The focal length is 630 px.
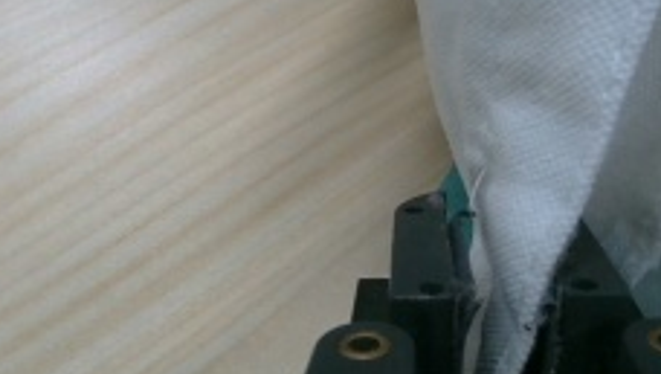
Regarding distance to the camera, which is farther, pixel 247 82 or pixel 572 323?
pixel 247 82

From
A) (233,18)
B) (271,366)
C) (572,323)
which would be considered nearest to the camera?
(572,323)

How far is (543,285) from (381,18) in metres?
0.12

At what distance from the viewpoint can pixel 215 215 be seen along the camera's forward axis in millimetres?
149

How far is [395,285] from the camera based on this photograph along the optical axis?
0.262 feet

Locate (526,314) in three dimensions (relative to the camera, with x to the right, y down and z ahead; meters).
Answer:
(0.026, 0.017, 0.080)

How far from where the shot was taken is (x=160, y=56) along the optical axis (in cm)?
18.0

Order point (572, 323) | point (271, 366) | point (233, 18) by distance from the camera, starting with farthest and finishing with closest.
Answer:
point (233, 18), point (271, 366), point (572, 323)

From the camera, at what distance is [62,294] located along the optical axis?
5.66 inches

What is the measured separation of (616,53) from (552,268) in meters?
0.03

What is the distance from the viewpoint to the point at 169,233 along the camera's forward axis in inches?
5.84

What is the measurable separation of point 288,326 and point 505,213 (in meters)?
0.06

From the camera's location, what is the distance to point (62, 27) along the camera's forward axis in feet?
0.63

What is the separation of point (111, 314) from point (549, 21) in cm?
10.6

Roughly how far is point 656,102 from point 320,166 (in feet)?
0.27

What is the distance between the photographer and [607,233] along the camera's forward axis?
97 mm

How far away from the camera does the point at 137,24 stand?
0.19 m

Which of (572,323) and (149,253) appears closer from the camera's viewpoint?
(572,323)

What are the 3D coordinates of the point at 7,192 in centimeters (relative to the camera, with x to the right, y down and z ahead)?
(-7.5, 0.2, 16.1)

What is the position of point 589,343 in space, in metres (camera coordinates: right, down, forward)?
(0.032, 0.020, 0.074)

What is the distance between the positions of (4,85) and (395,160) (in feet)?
0.35

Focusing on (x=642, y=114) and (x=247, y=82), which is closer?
(x=642, y=114)

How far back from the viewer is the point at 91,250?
0.489 ft
